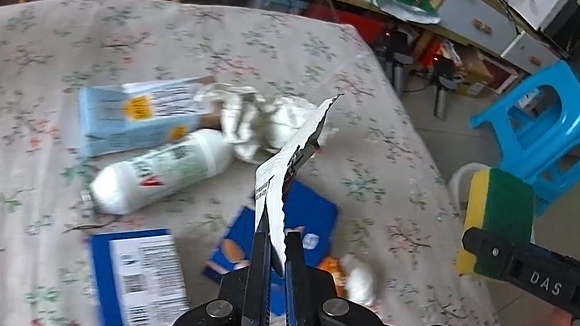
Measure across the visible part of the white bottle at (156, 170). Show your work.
Real size ≈ 3.4 cm
Edge pixels: (148, 151), (167, 195)
Size in pixels = √((167 − 148)² + (195 − 151)²) = 48 px
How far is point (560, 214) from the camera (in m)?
1.105
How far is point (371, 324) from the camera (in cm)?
6.5
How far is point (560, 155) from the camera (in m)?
0.778
